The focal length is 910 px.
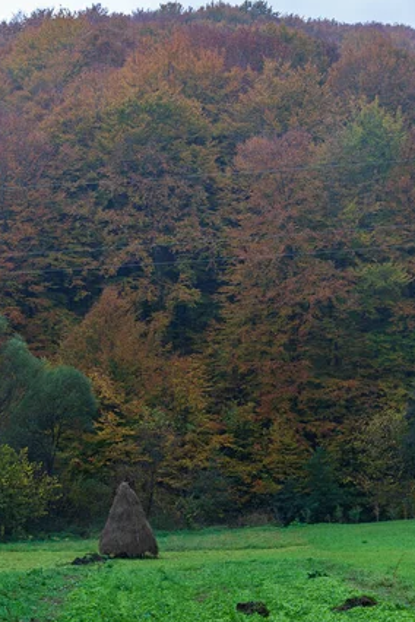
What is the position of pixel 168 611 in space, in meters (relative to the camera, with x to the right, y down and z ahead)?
(-0.65, 5.06, 15.15)

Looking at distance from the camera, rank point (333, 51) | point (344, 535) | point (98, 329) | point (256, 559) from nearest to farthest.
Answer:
point (256, 559)
point (344, 535)
point (98, 329)
point (333, 51)

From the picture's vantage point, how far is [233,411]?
47.3 metres

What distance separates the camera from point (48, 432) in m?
41.3

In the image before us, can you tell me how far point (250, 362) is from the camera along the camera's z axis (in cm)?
4907

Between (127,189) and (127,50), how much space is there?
20.7 metres

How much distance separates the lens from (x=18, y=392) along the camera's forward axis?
39805 millimetres

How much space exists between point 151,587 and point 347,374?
32.5 metres

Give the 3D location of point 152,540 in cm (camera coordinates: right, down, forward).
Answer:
(-169, 712, 2789)

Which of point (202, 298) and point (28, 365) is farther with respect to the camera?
point (202, 298)

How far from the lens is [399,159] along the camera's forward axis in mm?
54198

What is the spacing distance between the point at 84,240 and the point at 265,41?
27.9 metres

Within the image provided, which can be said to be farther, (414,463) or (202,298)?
(202,298)

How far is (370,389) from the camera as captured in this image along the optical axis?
48536mm

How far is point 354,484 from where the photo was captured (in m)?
44.7

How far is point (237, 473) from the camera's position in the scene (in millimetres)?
45174

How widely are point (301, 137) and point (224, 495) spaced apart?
24427 mm

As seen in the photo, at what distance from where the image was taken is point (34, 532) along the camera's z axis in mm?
38175

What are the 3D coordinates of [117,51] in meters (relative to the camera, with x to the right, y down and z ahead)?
(-7.16, -20.64, 72.72)

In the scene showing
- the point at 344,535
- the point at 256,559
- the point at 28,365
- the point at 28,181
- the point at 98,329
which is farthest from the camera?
the point at 28,181

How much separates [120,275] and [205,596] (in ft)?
132

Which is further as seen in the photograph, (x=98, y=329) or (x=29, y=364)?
(x=98, y=329)

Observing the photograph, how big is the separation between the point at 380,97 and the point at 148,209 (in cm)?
1828
